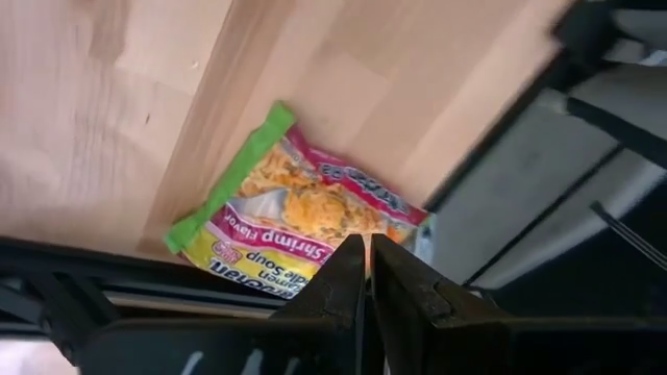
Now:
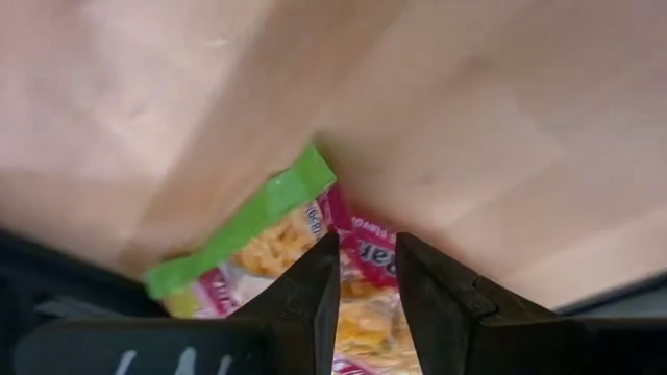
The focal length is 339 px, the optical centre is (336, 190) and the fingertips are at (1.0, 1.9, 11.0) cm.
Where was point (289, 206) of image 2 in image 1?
[270, 144]
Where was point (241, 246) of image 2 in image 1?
[240, 182]
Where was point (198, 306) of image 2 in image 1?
[215, 239]
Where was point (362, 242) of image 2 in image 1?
[320, 163]
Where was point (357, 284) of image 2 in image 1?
[319, 184]
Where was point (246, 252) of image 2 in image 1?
[244, 185]
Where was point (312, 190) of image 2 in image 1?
[283, 129]
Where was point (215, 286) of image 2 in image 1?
[225, 220]
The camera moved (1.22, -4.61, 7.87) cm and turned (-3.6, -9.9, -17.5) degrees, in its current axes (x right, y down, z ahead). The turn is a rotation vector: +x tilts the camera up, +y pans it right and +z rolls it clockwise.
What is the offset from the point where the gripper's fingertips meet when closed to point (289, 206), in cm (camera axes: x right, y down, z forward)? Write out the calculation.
Match in image 1: (270, 144)
Lens distortion: small
Corrected for the turn = (270, 144) rotated by (3.6, 9.9, 17.5) degrees = (348, 114)
Shift in y = 114 − 206 = -92 px
Pixels from centre = 114 − 190 = -76 px
Depth = (focal length × move down − pixels from centre × move ahead) / shift = (339 × (-4.61) − (-76) × 7.87) / (-92) = (-1562.79 − (-598.12)) / (-92) = -964.67 / (-92) = 10.5 cm
Right of the camera = (x − centre x) × depth / focal length = (289 − 336) × 10.5 / 339 = -1.5 cm
Down from the camera = (y − centre y) × depth / focal length = (206 − 190) × 10.5 / 339 = 0.5 cm
Offset = (right, down, depth) − fingertips = (-1.5, 0.5, 10.5) − (1.0, 1.9, 11.0) = (-2.5, -1.4, -0.5) cm
Between the fingers? maybe
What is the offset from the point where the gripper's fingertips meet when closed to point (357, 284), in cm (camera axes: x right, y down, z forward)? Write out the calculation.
Match in image 1: (319, 184)
Lens distortion: small
Corrected for the turn = (319, 184) rotated by (3.6, 9.9, 17.5) degrees = (383, 167)
Shift in y = 167 − 284 = -117 px
Pixels from centre = 167 − 190 = -23 px
Depth = (focal length × move down − pixels from centre × move ahead) / shift = (339 × (-4.61) − (-23) × 7.87) / (-117) = (-1562.79 − (-181.01)) / (-117) = -1381.78 / (-117) = 11.8 cm
Right of the camera = (x − centre x) × depth / focal length = (357 − 336) × 11.8 / 339 = 0.7 cm
Down from the camera = (y − centre y) × depth / focal length = (284 − 190) × 11.8 / 339 = 3.3 cm
Offset = (right, down, depth) − fingertips = (0.7, 3.3, 11.8) − (1.0, 1.9, 11.0) = (-0.3, 1.4, 0.8) cm
Between the fingers? maybe
